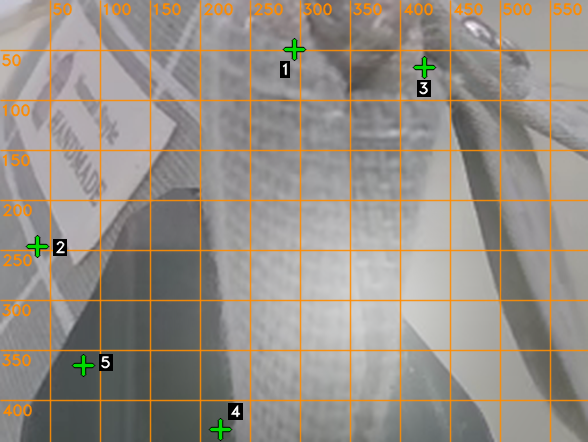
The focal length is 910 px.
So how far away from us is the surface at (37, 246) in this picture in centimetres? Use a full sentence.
From the lens, the surface at (37, 246) is about 14.2 centimeters away.
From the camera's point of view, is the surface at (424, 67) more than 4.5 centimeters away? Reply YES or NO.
YES
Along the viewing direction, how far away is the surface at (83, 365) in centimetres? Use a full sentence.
The camera depth at the surface at (83, 365) is 6.8 centimeters.
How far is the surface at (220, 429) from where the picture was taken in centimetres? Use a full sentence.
In camera coordinates, the surface at (220, 429) has a depth of 6.3 centimeters.
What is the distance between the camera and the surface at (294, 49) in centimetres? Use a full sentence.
Judging by eye, the surface at (294, 49) is 6.0 centimeters from the camera.
